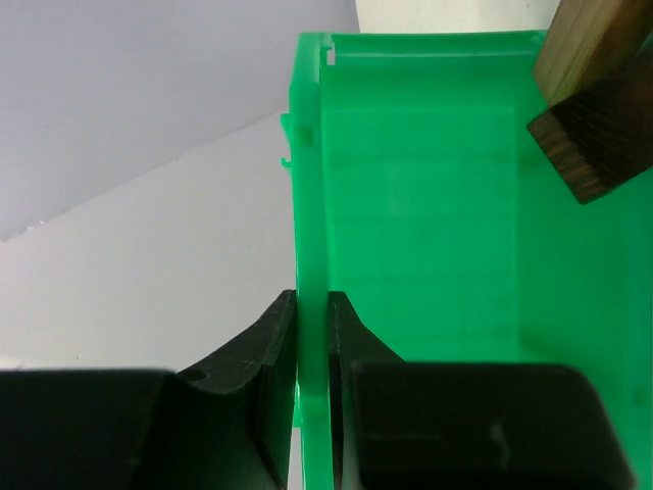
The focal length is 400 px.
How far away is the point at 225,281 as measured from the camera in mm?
591

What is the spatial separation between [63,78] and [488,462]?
0.658 m

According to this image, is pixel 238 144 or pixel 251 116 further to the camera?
pixel 251 116

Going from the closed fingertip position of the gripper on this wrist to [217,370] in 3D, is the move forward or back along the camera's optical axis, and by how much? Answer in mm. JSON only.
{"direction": "back", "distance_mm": 75}

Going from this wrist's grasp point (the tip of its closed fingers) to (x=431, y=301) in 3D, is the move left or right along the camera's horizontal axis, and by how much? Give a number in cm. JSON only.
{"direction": "right", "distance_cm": 5.9}

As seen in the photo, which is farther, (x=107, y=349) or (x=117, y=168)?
(x=117, y=168)

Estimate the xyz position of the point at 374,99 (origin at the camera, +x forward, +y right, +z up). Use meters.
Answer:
(0.203, 0.021, 0.076)

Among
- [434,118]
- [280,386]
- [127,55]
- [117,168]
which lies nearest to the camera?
[280,386]

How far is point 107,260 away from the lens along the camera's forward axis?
0.578m

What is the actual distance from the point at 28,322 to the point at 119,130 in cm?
31.1

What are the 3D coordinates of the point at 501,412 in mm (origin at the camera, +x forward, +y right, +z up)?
(31, 13, -13)

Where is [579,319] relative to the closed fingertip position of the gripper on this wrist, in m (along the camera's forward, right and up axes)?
(0.021, 0.114, -0.006)

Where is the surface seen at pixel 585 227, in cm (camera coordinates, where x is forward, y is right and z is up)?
(16.4, 10.5, 0.9)

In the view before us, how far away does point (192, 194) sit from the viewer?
61.2cm

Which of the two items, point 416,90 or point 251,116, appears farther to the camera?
point 251,116

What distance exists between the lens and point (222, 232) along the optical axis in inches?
23.88

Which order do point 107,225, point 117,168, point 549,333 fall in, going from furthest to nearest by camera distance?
point 117,168
point 107,225
point 549,333

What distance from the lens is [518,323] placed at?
0.681ft

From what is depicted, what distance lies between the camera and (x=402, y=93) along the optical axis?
198 mm

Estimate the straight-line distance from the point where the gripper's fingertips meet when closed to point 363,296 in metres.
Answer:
0.065

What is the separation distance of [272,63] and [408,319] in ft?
1.836

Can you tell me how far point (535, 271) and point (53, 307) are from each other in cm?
61.9

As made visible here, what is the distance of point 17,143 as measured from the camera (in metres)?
0.558

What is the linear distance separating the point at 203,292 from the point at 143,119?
0.956ft

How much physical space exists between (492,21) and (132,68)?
19.67 inches

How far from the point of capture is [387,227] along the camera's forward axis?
20.9cm

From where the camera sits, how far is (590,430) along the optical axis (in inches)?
1.18
